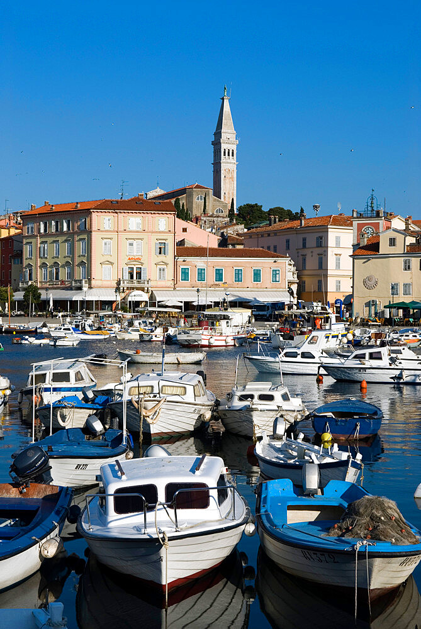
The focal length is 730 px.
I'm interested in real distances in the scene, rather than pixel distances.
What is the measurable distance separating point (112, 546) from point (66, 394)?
14.5 meters

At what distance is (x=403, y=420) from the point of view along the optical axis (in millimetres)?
26250

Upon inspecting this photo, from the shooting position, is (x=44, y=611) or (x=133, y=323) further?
(x=133, y=323)

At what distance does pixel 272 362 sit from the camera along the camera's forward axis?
4109cm

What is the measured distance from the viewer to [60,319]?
74625 mm

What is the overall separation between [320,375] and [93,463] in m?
24.6

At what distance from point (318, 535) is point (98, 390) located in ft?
49.2

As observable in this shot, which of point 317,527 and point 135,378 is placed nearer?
point 317,527

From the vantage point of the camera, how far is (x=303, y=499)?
40.3 feet

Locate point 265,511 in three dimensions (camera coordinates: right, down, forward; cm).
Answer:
(92, 325, 1207)

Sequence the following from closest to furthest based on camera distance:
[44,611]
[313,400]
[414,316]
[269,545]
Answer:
[44,611] → [269,545] → [313,400] → [414,316]

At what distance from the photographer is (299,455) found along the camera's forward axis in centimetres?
1606

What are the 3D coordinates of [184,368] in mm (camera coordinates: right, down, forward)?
(-1513, 3192, 42812)

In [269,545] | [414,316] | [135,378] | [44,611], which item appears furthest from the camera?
[414,316]

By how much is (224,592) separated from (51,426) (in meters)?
11.1

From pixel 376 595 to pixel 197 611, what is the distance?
8.40 ft

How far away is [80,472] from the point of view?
51.3ft

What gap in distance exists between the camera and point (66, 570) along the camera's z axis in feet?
39.5

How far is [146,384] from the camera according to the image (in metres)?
21.7

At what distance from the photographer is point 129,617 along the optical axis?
34.0 feet

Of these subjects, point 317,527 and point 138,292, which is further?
point 138,292

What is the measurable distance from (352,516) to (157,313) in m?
67.7

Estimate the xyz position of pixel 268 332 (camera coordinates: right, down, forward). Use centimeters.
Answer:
(516, 160, 6512)
